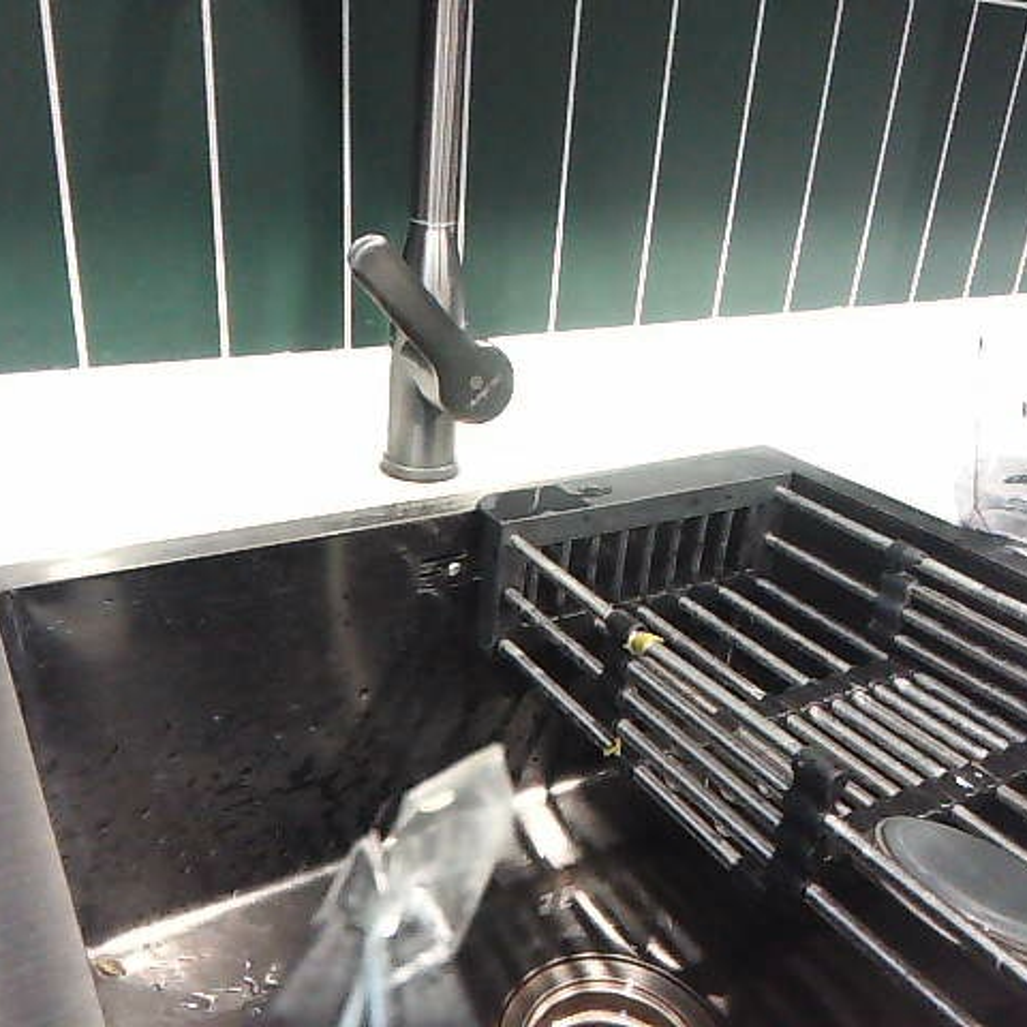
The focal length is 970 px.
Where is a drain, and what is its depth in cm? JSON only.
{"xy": [583, 989], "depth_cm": 49.4}
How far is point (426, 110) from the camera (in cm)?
49.0
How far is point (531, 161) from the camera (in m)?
0.622
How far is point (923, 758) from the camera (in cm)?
45.6
